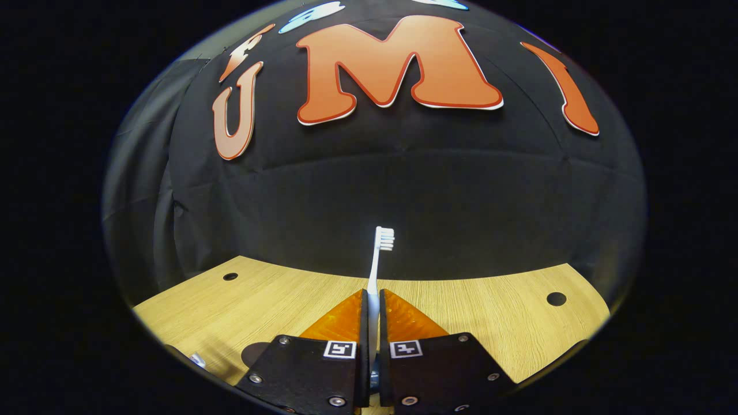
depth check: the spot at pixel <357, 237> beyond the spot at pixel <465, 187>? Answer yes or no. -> Yes.
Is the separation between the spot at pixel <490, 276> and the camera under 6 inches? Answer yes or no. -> No.
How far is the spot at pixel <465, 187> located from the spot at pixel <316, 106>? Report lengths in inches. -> ~12.3 inches.
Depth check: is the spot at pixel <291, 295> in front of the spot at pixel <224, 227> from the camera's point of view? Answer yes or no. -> Yes.
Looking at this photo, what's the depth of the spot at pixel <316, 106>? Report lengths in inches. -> ~11.0 inches.
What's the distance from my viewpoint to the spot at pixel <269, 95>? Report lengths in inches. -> ~11.3 inches.
